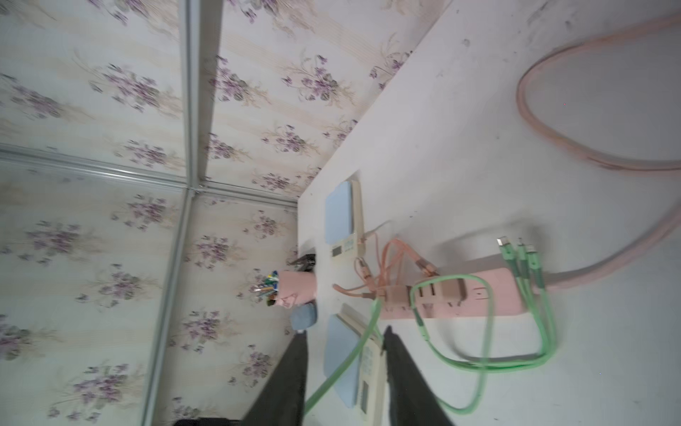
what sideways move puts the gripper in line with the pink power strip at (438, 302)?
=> Maybe 12.2 cm to the right.
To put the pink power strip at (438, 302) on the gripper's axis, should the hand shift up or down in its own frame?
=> Move down.
